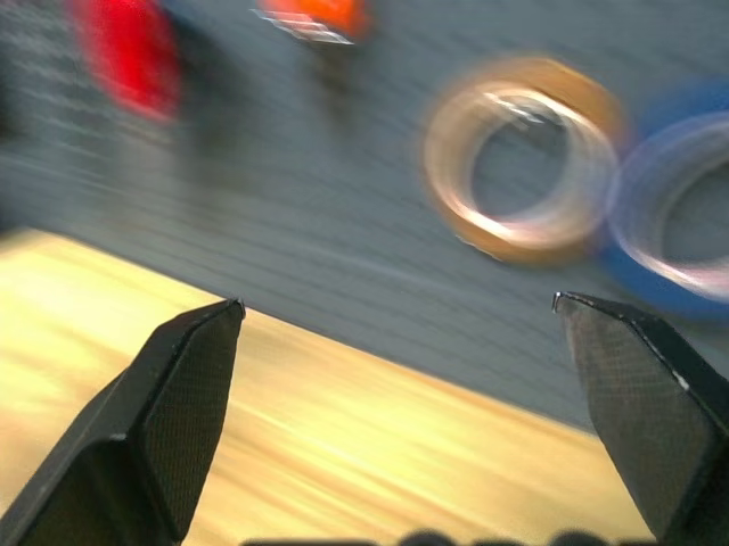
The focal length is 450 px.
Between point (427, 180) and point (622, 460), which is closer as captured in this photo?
point (622, 460)

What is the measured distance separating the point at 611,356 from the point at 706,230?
18.4 centimetres

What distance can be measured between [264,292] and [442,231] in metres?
0.188

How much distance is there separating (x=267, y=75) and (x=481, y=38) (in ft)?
0.465

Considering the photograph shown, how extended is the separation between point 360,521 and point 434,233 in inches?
7.49

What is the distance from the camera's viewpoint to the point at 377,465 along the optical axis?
0.305 m

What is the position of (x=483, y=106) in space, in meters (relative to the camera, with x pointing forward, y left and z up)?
(0.243, -0.068, 0.091)

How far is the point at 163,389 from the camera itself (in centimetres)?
6.7

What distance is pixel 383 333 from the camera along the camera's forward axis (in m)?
0.371

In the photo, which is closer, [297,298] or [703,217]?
[703,217]

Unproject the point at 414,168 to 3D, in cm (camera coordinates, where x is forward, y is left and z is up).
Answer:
(28.3, -3.5, 6.6)

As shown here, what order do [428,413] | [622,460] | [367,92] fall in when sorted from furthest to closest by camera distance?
1. [428,413]
2. [367,92]
3. [622,460]

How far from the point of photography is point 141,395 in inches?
2.56

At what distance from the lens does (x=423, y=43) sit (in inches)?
9.51

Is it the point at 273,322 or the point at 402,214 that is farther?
the point at 273,322

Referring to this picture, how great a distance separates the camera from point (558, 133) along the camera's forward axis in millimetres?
231

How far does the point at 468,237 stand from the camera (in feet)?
0.954

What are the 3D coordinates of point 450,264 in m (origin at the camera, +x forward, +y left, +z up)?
(0.313, -0.064, 0.006)

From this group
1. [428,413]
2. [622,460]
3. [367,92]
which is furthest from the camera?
[428,413]

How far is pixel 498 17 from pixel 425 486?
0.281 m

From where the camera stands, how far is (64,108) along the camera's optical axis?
16.28 inches

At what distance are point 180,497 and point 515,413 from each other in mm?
317

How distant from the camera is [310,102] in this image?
0.293m
